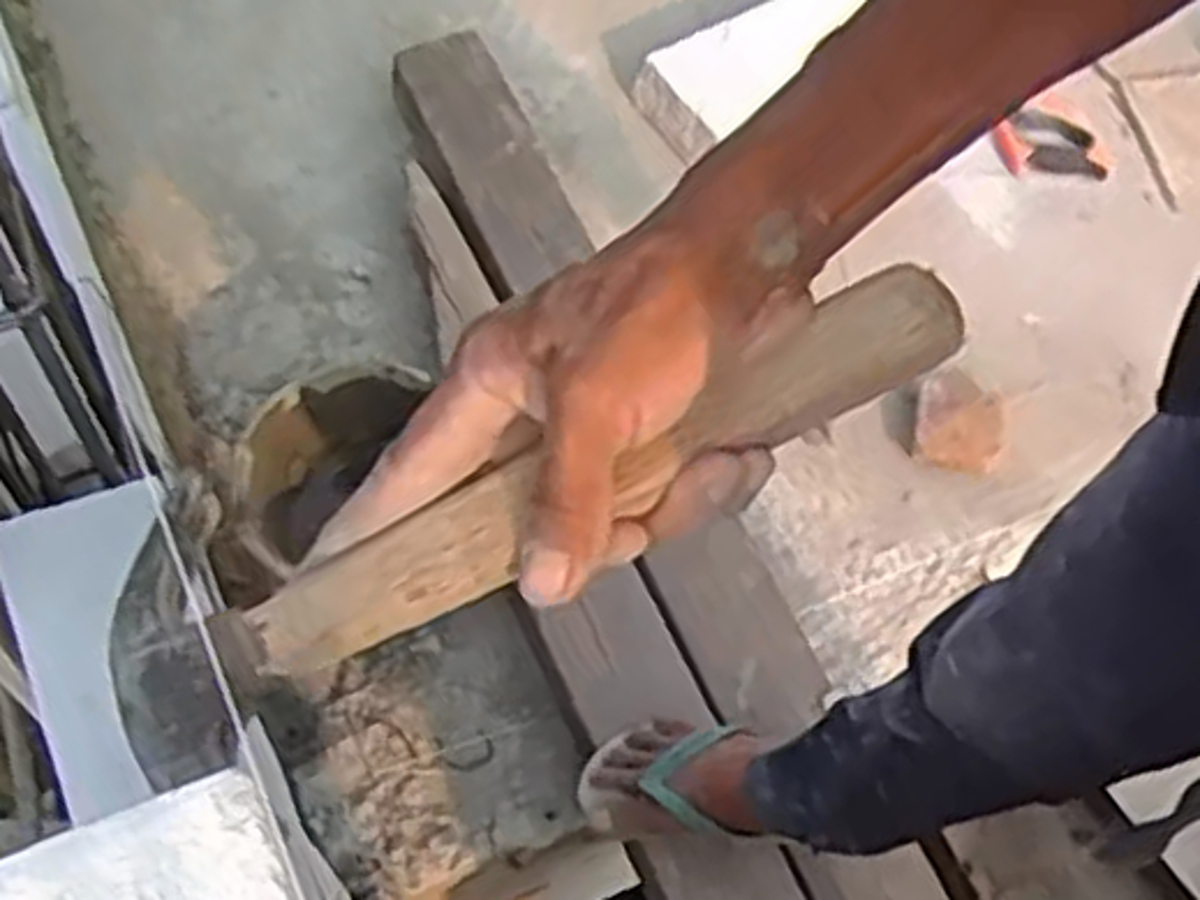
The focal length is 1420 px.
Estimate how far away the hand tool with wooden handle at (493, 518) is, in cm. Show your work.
Edge pixels: (144, 738), (948, 287)
Physical size ≈ 29.8 cm
Apparent size = √((948 − 144)² + (738 − 287)²) = 922 px
Distance = focal length × physical size / apparent size = 1420 × 29.8 / 922 = 45.9 cm
